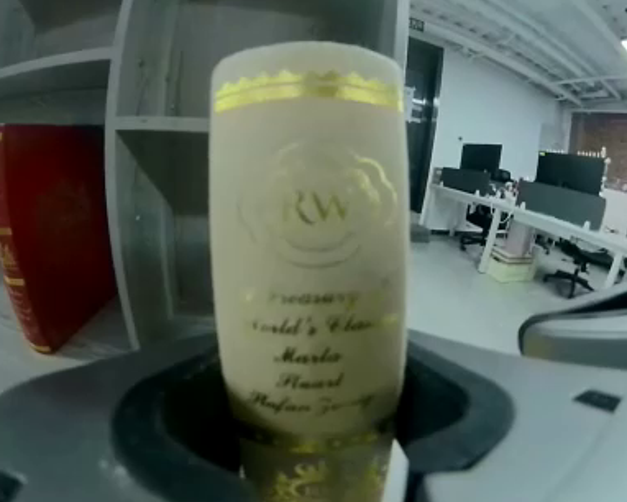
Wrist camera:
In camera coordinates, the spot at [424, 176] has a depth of 2.92 meters.
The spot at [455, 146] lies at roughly 2.75 meters from the camera.
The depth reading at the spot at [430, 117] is 2.63 meters.
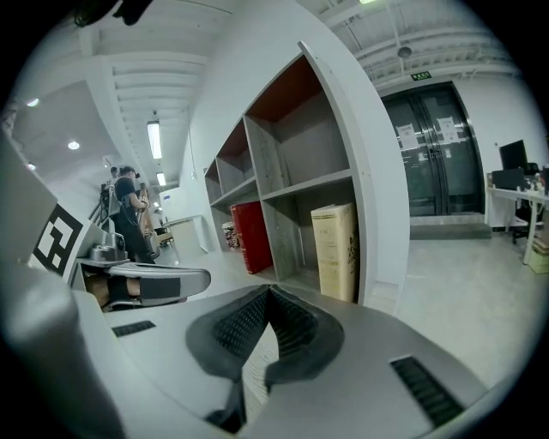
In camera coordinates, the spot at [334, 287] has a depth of 0.21 meters.
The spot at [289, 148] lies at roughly 0.40 meters from the camera.
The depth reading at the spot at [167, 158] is 2.49 meters.
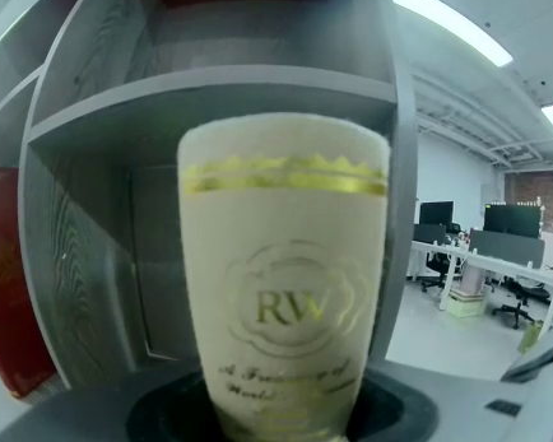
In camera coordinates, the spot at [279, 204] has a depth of 0.05 meters.
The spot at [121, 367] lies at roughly 0.16 meters from the camera.
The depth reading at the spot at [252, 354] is 0.05 meters.
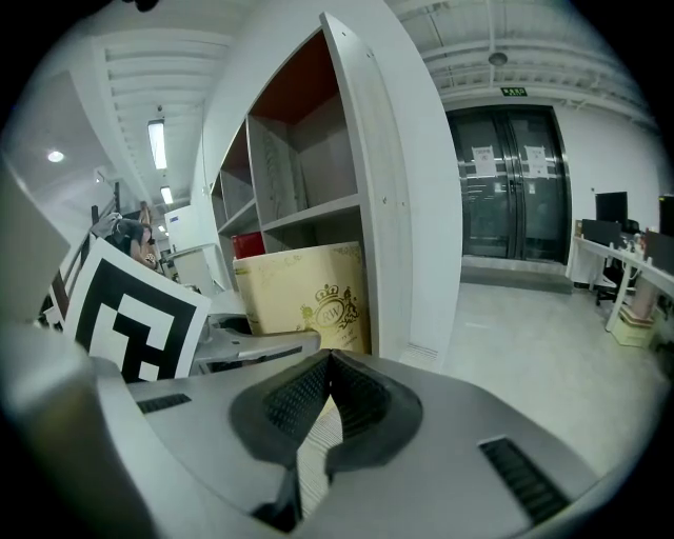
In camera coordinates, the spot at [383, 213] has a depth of 0.16 meters.
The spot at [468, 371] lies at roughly 0.88 meters from the camera.
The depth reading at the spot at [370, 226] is 0.15 meters.
